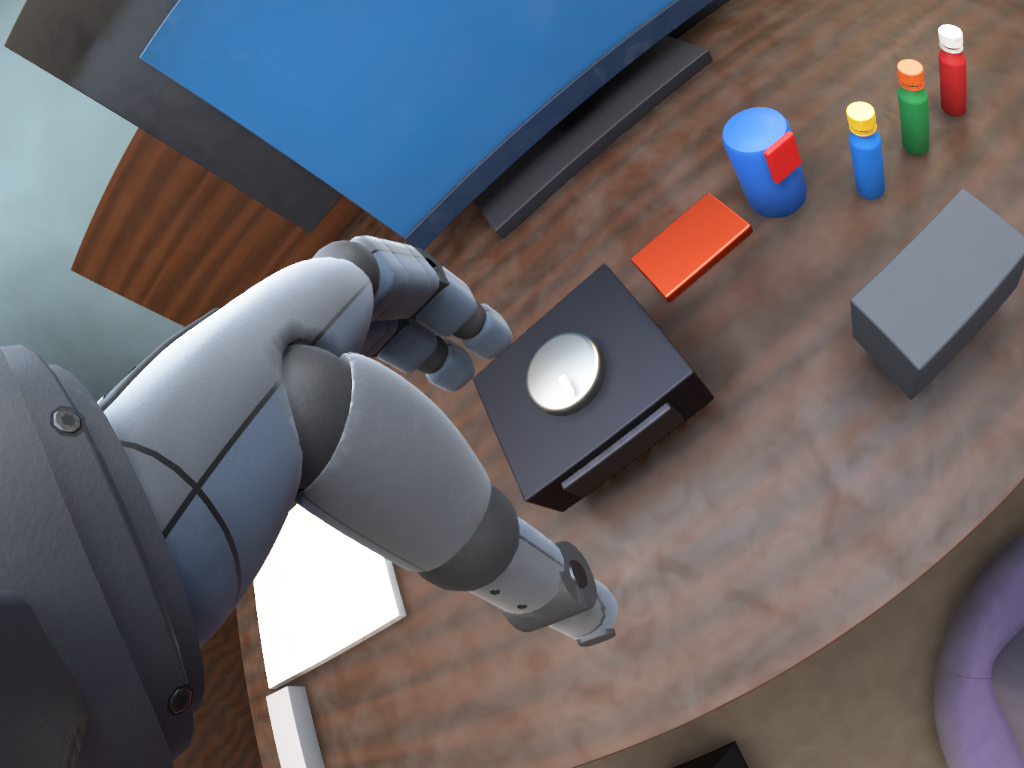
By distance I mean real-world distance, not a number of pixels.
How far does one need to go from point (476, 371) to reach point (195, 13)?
45.6cm

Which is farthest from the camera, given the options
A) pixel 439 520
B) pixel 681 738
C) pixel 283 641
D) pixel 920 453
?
pixel 681 738

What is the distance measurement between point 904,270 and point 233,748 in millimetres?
1273

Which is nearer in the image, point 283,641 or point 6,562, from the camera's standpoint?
point 6,562

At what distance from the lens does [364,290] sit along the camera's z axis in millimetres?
98

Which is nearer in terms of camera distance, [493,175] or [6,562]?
[6,562]

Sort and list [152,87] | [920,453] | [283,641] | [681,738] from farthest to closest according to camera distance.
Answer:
1. [681,738]
2. [283,641]
3. [152,87]
4. [920,453]

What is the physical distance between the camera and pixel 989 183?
0.243 metres

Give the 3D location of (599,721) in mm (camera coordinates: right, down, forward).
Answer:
(64, 247, 303)

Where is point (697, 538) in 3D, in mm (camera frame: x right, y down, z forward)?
(129, 107, 319)

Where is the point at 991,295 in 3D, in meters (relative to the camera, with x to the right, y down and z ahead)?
(0.264, -0.049, 0.181)

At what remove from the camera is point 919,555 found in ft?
0.723

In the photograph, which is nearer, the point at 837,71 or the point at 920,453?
the point at 920,453

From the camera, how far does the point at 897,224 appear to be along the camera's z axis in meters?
0.292

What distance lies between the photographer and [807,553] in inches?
10.55

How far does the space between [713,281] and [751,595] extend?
0.245m

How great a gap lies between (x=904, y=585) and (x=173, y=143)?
691 millimetres

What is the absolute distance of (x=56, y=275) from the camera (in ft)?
3.743

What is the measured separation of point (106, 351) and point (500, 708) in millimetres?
1872

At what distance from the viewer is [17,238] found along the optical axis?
0.985 metres

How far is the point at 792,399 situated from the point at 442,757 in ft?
1.384

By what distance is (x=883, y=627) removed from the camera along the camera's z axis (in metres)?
0.713

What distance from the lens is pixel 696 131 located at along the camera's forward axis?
1.469ft
